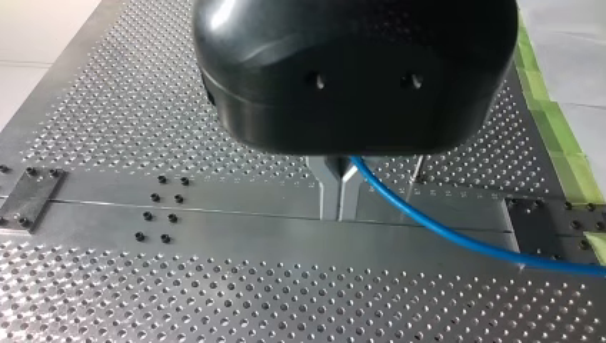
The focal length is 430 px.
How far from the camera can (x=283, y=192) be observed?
566 millimetres

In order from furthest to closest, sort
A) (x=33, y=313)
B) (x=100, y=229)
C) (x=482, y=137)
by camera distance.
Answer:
(x=482, y=137) → (x=100, y=229) → (x=33, y=313)

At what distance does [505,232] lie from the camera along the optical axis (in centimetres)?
53.5

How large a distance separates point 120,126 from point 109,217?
169mm

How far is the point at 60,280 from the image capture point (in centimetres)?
47.6

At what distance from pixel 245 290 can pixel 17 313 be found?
234mm

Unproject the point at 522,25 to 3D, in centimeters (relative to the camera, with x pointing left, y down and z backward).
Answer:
(-42.4, -31.7, -86.2)

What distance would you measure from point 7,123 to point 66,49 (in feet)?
0.642

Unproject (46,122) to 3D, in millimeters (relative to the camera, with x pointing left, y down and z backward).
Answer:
(385, -93, -642)

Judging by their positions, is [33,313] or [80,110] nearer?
[33,313]

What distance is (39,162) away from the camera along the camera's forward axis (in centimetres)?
58.9

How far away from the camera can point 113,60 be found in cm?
74.6

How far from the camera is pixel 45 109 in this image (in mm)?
660

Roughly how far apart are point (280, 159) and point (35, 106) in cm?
39.1

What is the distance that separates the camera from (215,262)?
0.496 meters

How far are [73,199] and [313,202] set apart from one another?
303 mm

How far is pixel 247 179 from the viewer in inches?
22.82

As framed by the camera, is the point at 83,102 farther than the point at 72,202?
Yes

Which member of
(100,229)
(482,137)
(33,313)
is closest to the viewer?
(33,313)

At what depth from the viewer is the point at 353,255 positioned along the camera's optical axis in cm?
50.7

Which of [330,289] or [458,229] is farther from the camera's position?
[458,229]

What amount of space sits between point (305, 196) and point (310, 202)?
0.012 m

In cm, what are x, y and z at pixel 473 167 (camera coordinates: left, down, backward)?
(-23.0, -2.4, -60.3)
